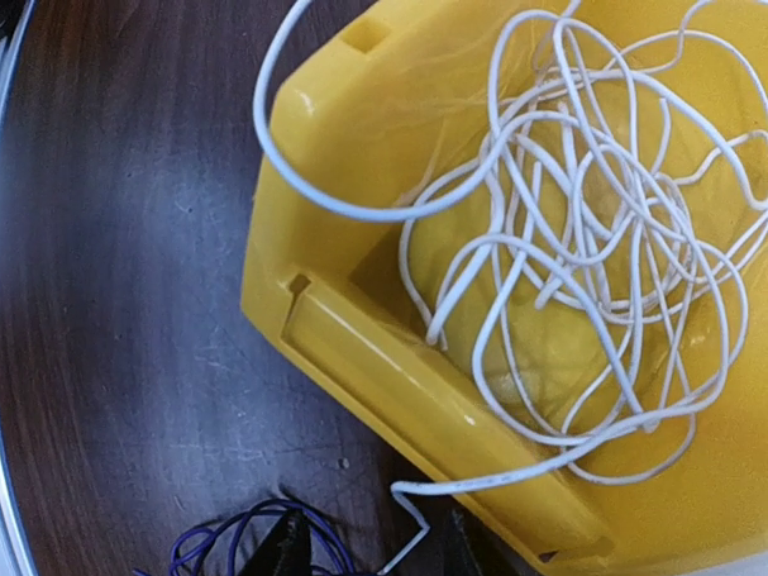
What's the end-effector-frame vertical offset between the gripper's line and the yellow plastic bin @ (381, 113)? up: 8.9 cm
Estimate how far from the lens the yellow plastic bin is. 7.5 cm
